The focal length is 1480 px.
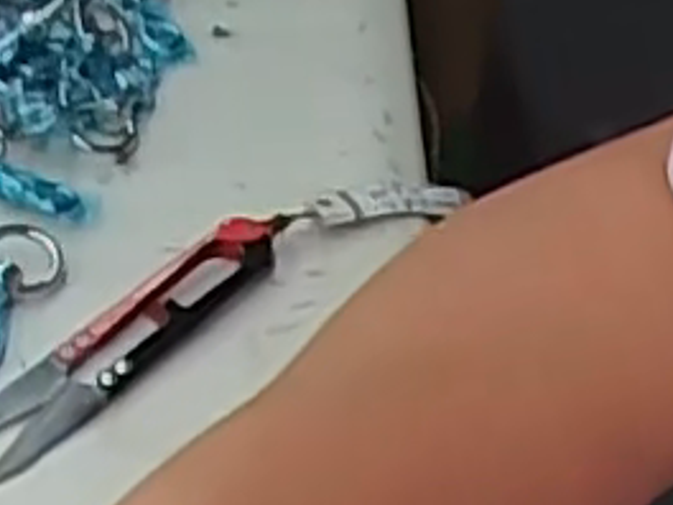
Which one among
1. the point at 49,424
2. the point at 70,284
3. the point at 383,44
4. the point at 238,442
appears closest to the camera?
the point at 238,442

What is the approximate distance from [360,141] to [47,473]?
15.1 cm

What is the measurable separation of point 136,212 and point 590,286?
0.149m

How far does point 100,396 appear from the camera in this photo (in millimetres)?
362

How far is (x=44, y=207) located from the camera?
41.0 centimetres

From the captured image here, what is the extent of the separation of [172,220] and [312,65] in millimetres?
86

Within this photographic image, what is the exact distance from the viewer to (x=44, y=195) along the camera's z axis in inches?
16.27

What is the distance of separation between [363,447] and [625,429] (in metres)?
0.086

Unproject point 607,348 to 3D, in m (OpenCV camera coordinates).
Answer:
(0.058, 0.021, 0.320)

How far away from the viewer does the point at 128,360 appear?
0.367m

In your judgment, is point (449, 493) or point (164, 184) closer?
point (449, 493)

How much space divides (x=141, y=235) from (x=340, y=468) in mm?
167

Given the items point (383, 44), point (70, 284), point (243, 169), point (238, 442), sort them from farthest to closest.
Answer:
point (383, 44), point (243, 169), point (70, 284), point (238, 442)

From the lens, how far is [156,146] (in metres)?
0.439

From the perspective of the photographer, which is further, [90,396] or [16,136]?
[16,136]

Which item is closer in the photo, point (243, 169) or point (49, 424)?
point (49, 424)

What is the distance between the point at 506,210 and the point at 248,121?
12.2 centimetres

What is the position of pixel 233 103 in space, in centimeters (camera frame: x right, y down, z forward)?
(-3.2, -4.6, 45.4)

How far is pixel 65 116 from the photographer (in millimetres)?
438

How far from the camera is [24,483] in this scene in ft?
1.134

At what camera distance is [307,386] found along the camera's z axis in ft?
0.885

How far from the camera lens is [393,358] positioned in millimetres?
281

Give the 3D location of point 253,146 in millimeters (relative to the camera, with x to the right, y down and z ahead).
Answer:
(-25, -31, 439)
